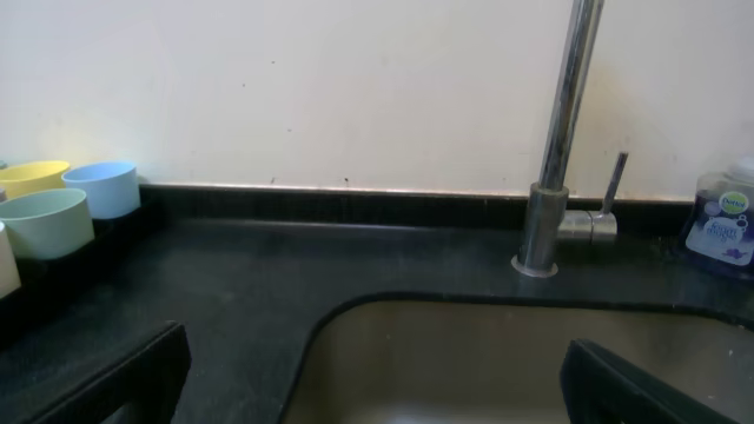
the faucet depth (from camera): 37 cm
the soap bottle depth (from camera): 39 cm
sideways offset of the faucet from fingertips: 17 cm right
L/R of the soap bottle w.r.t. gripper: right
